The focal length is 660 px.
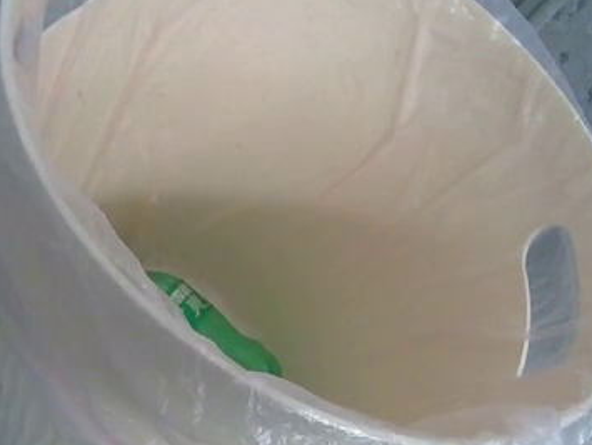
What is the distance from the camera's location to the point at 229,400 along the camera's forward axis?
0.160m

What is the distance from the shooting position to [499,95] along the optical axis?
1.147 feet

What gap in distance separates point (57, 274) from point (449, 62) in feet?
0.846

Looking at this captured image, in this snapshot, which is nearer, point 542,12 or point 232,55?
point 232,55

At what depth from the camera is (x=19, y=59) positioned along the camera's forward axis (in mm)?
192

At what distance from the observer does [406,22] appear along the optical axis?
0.359 m

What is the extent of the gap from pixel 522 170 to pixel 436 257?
0.228 ft

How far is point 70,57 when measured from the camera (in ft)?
0.987

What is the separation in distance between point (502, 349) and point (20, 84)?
0.238 m

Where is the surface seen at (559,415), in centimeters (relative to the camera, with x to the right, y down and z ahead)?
(7.7, 5.7, 19.9)

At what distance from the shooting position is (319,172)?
1.411ft

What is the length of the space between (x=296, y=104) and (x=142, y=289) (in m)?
0.263

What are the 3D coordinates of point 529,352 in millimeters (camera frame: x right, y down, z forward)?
(99, 56, 291)

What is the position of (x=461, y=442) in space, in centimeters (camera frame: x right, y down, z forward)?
(4.4, 5.9, 17.8)

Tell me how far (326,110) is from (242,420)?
27.1 centimetres

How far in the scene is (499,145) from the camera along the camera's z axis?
353 millimetres

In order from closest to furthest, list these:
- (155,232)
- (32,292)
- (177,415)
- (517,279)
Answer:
(177,415), (32,292), (517,279), (155,232)

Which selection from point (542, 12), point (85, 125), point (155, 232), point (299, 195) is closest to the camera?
point (85, 125)

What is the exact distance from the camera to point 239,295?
51.4 cm

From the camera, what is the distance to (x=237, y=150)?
0.433 meters

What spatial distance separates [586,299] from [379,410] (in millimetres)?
134

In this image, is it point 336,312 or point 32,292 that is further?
point 336,312

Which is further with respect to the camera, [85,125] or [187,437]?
[85,125]
